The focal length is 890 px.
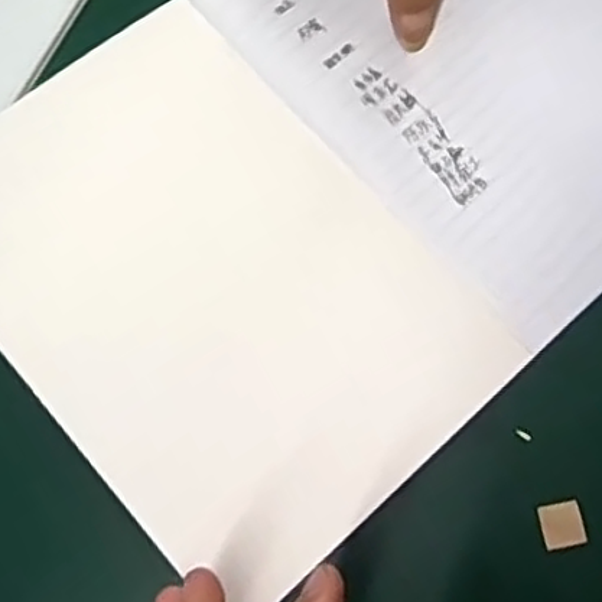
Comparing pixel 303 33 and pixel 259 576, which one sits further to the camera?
pixel 303 33

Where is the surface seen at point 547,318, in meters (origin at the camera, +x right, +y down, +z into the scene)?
(0.096, 0.007, 0.339)

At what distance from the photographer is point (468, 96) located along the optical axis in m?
0.359

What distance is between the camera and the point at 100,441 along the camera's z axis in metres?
0.331

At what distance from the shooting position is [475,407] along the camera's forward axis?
337 mm

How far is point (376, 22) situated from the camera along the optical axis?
36.4cm

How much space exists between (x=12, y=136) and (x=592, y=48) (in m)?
0.247

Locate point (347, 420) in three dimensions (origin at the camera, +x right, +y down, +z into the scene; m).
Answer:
(0.018, 0.046, 0.346)

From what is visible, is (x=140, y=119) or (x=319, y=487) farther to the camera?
(x=140, y=119)

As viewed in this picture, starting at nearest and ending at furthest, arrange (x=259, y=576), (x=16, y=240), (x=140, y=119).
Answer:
(x=259, y=576), (x=16, y=240), (x=140, y=119)

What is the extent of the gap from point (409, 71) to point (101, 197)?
0.141 meters

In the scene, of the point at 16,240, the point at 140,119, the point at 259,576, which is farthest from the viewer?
the point at 140,119

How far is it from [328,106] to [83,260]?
11.7 centimetres

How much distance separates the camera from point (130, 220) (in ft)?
1.244

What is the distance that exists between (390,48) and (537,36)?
0.062 meters

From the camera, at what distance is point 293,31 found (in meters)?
0.363

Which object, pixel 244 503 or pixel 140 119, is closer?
pixel 244 503

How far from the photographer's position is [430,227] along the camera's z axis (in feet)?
1.141

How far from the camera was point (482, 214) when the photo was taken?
348 mm

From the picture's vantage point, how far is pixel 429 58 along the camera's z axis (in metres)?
0.362

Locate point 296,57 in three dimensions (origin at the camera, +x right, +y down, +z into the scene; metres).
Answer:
(-0.002, -0.101, 0.361)

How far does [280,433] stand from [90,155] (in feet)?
0.488

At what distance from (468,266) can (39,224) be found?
174mm
